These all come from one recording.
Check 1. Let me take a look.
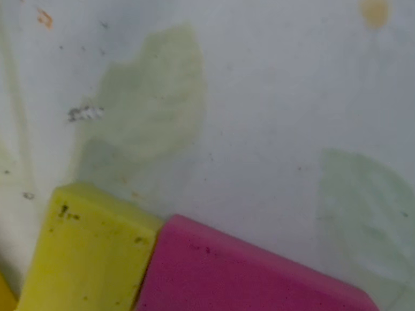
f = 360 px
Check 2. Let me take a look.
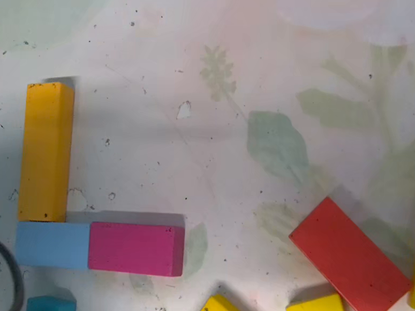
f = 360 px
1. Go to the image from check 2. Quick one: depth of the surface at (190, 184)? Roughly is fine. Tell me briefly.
23 centimetres or so.
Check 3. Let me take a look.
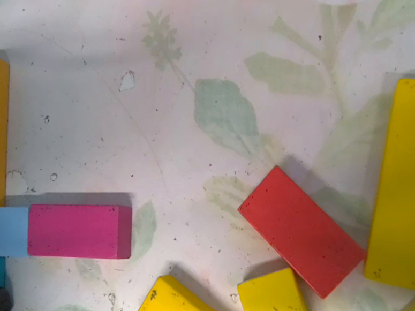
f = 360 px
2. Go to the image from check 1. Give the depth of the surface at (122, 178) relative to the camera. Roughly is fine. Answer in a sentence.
The camera is 11 centimetres from the surface at (122, 178).
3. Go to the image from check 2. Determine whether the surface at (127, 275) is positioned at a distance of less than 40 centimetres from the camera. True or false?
True.
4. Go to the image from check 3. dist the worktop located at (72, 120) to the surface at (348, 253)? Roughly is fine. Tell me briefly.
Roughly 18 centimetres in a straight line.
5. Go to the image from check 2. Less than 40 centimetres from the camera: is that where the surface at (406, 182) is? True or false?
True.
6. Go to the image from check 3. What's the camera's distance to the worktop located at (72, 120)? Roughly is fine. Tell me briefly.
About 24 centimetres.
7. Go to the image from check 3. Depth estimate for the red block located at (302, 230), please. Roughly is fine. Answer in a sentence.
That's 17 centimetres.
